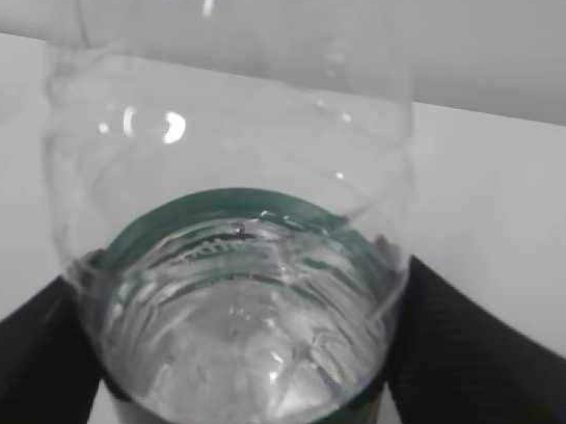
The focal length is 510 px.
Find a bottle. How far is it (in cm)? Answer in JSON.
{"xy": [227, 127], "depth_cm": 31.5}
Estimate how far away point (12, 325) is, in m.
0.084
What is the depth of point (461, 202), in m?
0.226
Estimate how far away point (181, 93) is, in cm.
35.6
